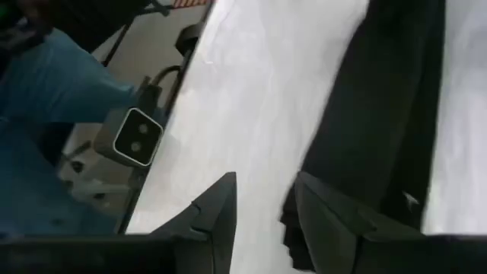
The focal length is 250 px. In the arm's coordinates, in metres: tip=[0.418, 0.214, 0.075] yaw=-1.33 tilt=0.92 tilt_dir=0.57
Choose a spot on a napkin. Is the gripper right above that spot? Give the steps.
Napkin: pixel (380, 114)
Going straight down, the gripper lands at: (304, 214)
Offset right in the image ≈ 0.065 m
Offset up in the image ≈ 0.066 m
Image right, in the arm's axes = (cos(yaw), sin(yaw)) = (cos(-1.33), sin(-1.33)) = (0.238, -0.971)
Image up, in the arm's axes = (-sin(yaw), cos(yaw)) = (0.971, 0.238)
Move = offset right * image right + offset up * image up = 0.065 * (0.238, -0.971) + 0.066 * (0.971, 0.238) = (0.080, -0.047) m
Goal = tip + move = (0.418, 0.214) + (0.080, -0.047) = (0.498, 0.167) m
Length of the move = sqrt(0.080^2 + (-0.047)^2) = 0.093 m
Lined up (within 0.02 m)? 0.093 >= 0.02, so no
